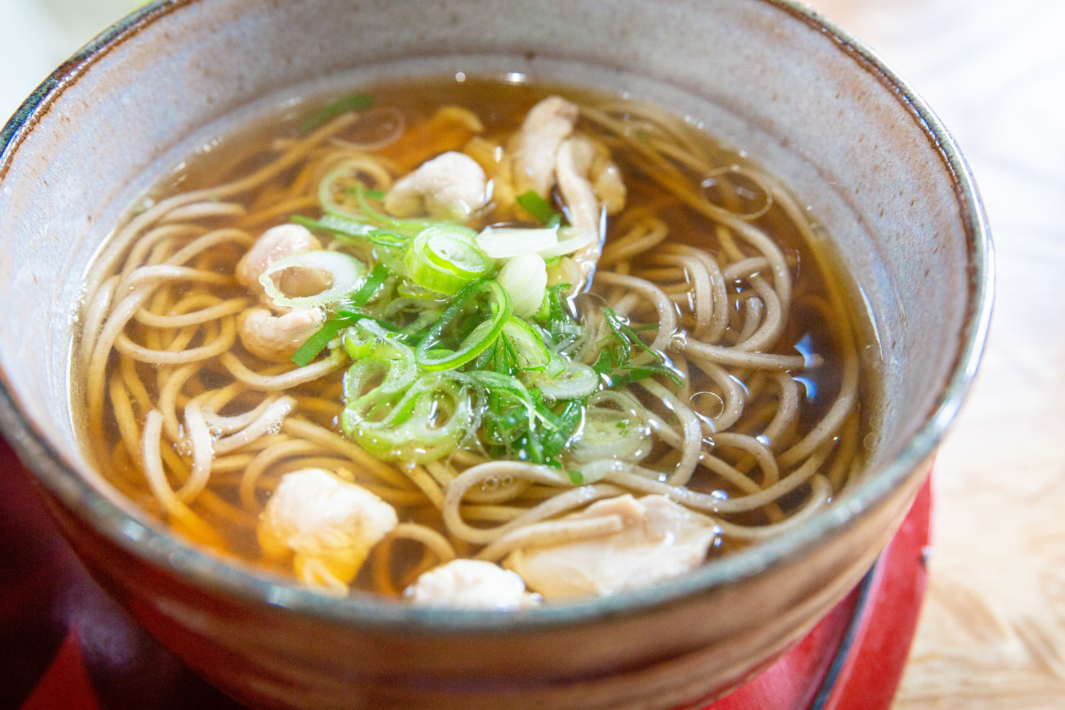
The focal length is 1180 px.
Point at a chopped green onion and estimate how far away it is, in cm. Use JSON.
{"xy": [413, 420], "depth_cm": 18.8}
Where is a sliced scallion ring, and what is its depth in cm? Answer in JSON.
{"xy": [476, 337], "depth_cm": 19.1}
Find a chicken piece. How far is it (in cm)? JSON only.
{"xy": [619, 553], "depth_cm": 17.4}
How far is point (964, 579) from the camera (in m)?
0.237
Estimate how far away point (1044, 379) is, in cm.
26.8
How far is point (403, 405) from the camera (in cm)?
18.7
